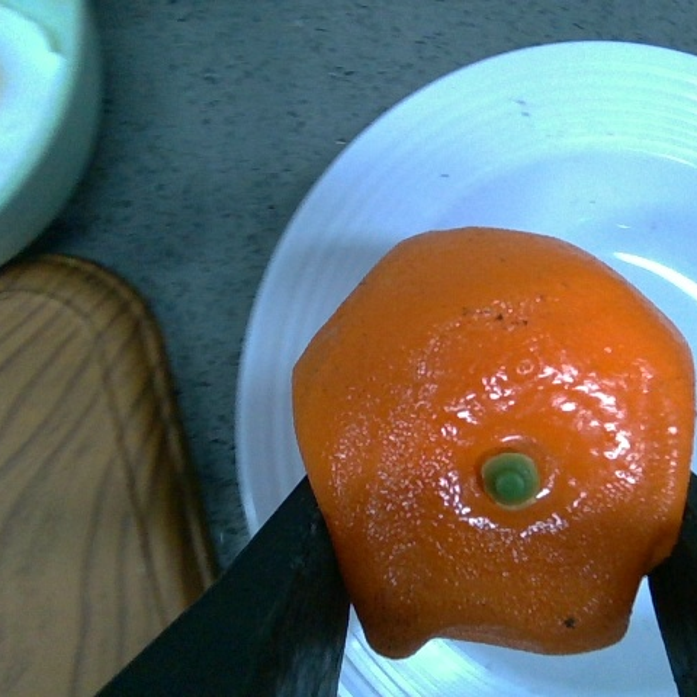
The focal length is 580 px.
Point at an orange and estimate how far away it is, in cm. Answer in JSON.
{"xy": [503, 436], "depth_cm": 7.5}
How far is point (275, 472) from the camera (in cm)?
14.6
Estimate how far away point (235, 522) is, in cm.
17.4
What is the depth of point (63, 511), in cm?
15.8
